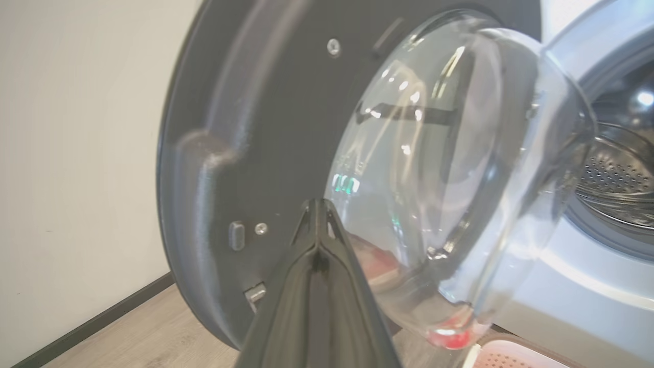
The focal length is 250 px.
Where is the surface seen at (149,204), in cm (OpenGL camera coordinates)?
(-49.2, -7.7, -69.1)

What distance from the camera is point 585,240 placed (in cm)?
38.6

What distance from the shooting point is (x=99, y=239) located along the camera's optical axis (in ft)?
2.06

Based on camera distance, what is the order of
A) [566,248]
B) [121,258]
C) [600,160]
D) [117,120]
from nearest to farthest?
1. [600,160]
2. [566,248]
3. [117,120]
4. [121,258]

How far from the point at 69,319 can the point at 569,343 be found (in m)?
1.15

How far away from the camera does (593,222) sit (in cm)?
37.0

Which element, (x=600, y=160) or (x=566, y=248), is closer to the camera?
(x=600, y=160)

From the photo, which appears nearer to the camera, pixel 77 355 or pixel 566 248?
pixel 566 248

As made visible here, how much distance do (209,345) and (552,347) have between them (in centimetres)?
75.1

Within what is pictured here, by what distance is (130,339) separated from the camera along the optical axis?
0.62 m

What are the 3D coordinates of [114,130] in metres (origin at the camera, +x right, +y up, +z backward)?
(-0.496, 0.110, -0.575)

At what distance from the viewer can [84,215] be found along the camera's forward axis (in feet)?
1.93

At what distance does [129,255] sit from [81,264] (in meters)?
0.10

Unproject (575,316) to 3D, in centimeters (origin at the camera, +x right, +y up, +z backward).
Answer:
(44.9, -25.1, -42.7)

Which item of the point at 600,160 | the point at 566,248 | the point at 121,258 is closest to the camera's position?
the point at 600,160

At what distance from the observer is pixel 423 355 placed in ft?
1.77

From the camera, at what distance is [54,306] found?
58.1 centimetres

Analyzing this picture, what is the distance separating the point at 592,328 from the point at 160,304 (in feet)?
3.29

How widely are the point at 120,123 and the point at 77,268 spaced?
385mm

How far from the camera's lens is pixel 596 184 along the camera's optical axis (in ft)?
1.17

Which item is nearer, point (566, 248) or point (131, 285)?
point (566, 248)

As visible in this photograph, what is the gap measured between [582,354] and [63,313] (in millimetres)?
1176

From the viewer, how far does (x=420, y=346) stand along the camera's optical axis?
56.1 cm
